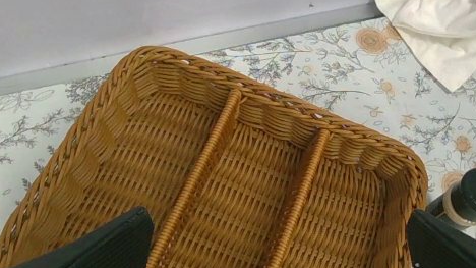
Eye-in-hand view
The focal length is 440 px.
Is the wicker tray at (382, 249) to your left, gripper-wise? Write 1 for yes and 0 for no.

0

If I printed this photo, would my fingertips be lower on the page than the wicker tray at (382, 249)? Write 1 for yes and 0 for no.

0

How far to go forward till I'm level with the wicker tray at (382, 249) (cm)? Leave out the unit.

11.2

